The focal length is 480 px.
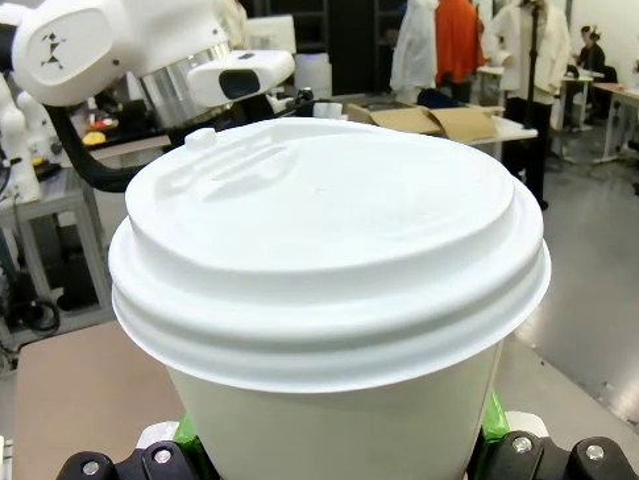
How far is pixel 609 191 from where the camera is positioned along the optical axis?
367.5 centimetres

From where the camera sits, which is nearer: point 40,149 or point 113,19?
point 113,19

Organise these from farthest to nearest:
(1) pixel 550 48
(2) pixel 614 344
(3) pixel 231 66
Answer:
(1) pixel 550 48, (2) pixel 614 344, (3) pixel 231 66

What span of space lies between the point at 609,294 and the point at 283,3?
5.396 m

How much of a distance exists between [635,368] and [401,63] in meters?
2.619

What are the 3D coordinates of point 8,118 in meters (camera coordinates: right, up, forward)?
(-1.219, 0.488, 1.573)

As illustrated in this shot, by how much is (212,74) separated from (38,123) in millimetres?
2581

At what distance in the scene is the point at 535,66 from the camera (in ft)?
8.045

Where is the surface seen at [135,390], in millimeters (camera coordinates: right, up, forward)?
(-272, -220, 649)

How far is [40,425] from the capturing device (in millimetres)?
579

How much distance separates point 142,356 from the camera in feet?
2.352

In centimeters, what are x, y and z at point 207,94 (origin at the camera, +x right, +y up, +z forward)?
(-8.8, 11.5, 36.0)

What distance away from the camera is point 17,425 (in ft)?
1.882

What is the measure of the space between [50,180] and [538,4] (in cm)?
275.5

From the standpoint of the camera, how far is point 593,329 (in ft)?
6.934

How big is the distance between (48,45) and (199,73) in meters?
0.123

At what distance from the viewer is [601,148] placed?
4.656m

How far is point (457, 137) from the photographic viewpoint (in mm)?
1691

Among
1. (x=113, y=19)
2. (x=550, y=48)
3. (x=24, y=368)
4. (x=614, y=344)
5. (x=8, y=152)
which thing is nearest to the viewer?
(x=113, y=19)

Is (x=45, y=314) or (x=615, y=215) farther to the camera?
(x=615, y=215)

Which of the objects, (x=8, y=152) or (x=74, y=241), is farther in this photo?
(x=74, y=241)

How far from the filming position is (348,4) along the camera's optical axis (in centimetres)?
623.3

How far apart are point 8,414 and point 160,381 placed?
5.748 ft
